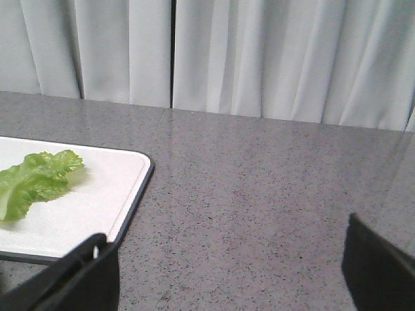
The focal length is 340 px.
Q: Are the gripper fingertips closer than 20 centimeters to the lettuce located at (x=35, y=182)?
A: No
